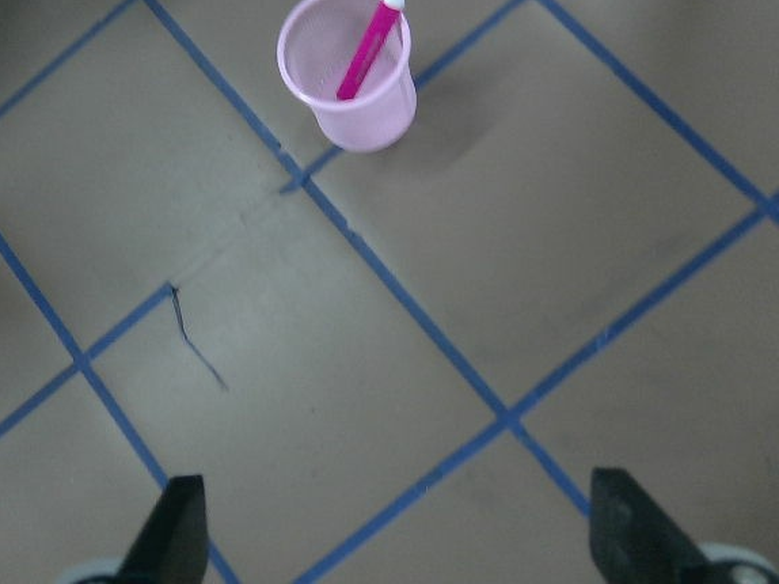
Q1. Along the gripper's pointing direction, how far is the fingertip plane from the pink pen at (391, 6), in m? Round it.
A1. 0.25 m

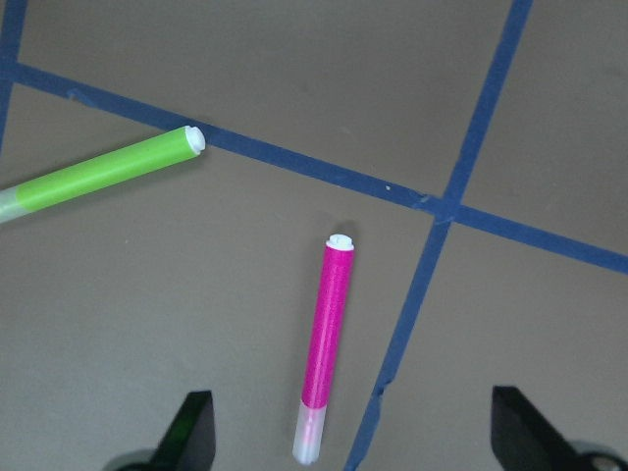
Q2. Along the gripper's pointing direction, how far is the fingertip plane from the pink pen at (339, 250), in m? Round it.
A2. 0.08 m

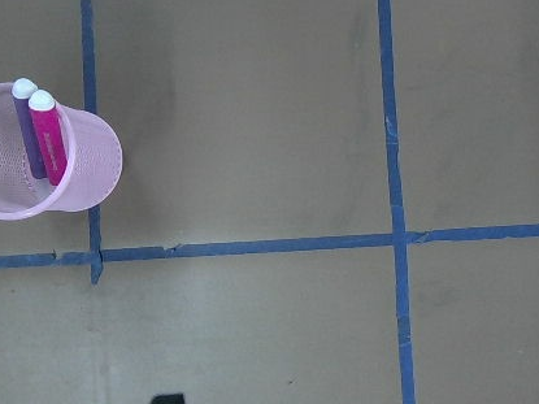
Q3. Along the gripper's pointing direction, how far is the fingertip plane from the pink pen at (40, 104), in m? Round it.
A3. 0.23 m

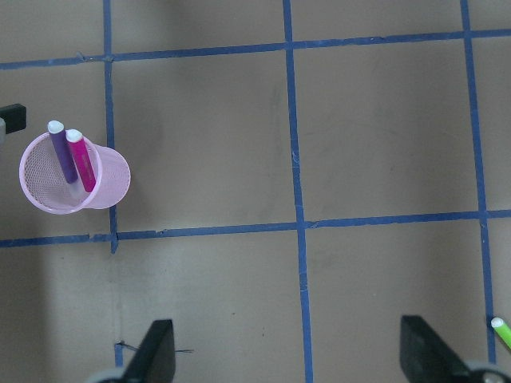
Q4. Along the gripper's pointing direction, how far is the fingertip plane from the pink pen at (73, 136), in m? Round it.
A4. 0.23 m

